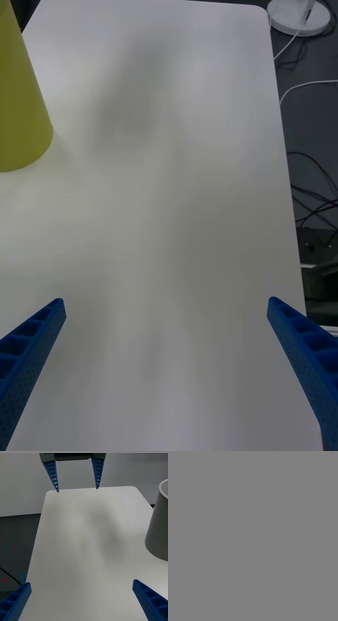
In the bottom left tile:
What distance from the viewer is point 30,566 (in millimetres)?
482

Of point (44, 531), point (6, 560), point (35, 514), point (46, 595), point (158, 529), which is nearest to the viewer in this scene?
point (46, 595)

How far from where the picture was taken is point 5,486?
1.70 metres

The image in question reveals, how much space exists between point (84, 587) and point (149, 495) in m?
2.02

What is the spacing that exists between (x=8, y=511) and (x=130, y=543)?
6.220ft

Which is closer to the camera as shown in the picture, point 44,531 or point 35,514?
point 44,531

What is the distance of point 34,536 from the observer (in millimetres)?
1713

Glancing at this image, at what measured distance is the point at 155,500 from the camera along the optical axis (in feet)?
6.94

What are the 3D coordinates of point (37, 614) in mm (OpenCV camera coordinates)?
(-127, 215, 363)

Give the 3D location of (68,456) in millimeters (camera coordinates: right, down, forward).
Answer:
(-43, -217, 381)

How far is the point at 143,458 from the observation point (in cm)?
166.0

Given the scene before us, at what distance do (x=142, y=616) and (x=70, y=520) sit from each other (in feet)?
1.62

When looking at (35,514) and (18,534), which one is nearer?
(18,534)

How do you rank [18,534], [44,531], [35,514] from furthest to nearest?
1. [35,514]
2. [18,534]
3. [44,531]

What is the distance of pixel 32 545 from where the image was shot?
1.61 metres

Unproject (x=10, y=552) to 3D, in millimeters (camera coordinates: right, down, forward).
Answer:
(-835, 177, 1534)

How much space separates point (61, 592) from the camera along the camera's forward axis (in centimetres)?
41.6

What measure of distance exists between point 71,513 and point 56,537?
0.19 meters

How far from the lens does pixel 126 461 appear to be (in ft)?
5.47

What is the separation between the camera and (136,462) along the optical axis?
66.35 inches

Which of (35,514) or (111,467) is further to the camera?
(35,514)

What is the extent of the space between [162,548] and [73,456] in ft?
1.33

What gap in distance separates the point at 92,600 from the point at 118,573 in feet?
0.44
